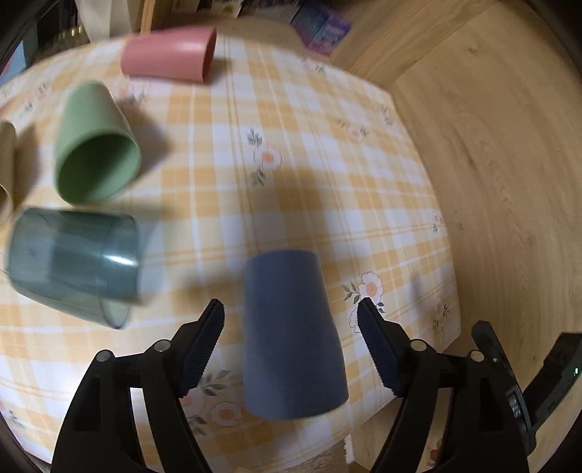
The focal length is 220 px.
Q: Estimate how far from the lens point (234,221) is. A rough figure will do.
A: approx. 0.18 meters
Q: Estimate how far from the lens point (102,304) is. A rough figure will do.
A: approx. 0.12 meters
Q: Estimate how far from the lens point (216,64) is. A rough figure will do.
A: approx. 0.22 meters
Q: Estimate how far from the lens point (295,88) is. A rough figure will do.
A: approx. 0.27 meters
